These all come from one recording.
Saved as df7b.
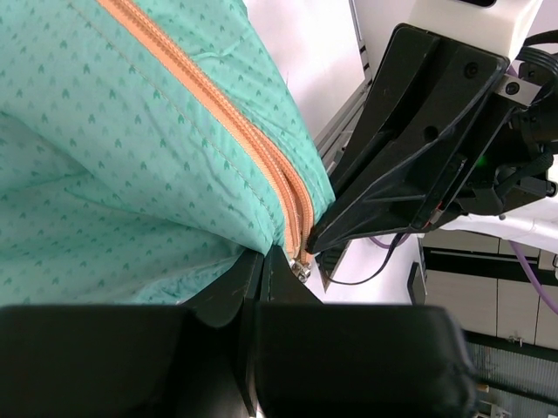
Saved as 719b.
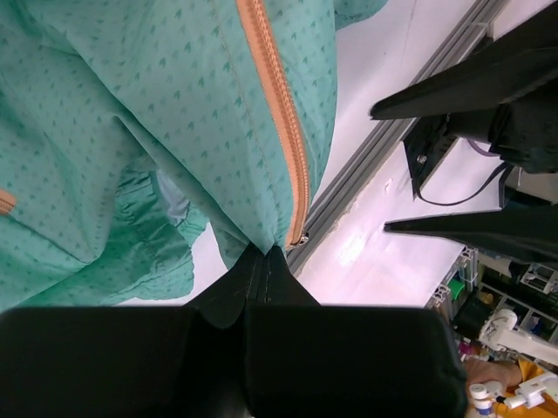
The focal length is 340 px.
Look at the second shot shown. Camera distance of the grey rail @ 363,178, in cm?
37.5 centimeters.

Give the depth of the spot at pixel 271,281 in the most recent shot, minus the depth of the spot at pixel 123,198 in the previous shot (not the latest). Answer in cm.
-3.9 centimeters.

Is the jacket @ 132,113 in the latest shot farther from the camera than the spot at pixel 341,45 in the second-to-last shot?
No.

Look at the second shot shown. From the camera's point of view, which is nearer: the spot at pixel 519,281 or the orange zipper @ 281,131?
The orange zipper @ 281,131.

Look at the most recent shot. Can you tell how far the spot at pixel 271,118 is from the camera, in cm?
11.2 centimeters.

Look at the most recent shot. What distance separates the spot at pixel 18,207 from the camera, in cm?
14.4 centimeters.

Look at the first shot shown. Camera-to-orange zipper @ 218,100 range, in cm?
12.5 centimeters.

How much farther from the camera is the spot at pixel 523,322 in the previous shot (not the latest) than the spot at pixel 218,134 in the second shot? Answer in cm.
292.6 centimeters.

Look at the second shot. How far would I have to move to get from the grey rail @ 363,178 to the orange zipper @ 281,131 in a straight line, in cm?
27.7 centimeters.

